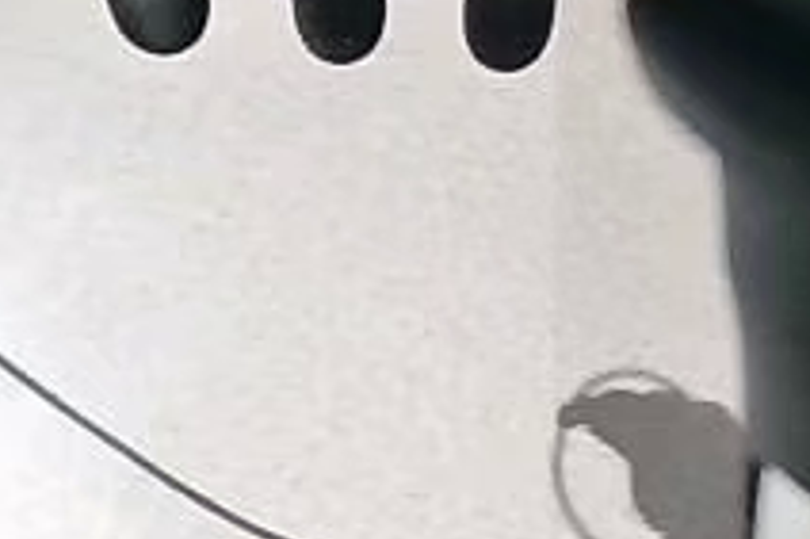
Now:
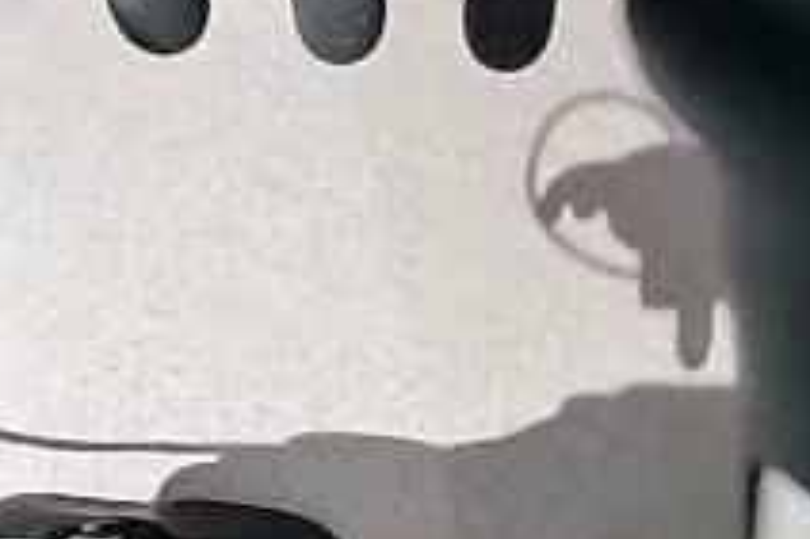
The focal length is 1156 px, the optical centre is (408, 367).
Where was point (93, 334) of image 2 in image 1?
[271, 432]
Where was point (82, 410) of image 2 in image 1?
[241, 498]
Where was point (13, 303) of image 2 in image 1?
[210, 386]
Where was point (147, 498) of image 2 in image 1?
out of view
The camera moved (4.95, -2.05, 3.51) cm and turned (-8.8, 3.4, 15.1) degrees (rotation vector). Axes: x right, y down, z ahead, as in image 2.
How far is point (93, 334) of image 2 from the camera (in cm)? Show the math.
Same point in image 1: (271, 432)
Lens distortion: small
Corrected for the turn = (271, 432) rotated by (8.8, -3.4, -15.1) degrees = (200, 299)
Parallax in x = 200 - 93 = 107 px
Pixels from centre = 200 - 408 = -208 px
Depth = (focal length * move right - pixels from centre * move ahead) / parallax = (1156 * 4.95 - (-208) * 3.51) / 107 = (5722.2 - (-730.08)) / 107 = 6452.28 / 107 = 60.3 cm
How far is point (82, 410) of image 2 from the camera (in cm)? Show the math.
Same point in image 1: (241, 498)
Lens distortion: small
Corrected for the turn = (241, 498) rotated by (8.8, -3.4, -15.1) degrees = (190, 370)
Parallax in x = 190 - 82 = 108 px
Pixels from centre = 190 - 408 = -218 px
Depth = (focal length * move right - pixels from centre * move ahead) / parallax = (1156 * 4.95 - (-218) * 3.51) / 108 = (5722.2 - (-765.18)) / 108 = 6487.38 / 108 = 60.1 cm
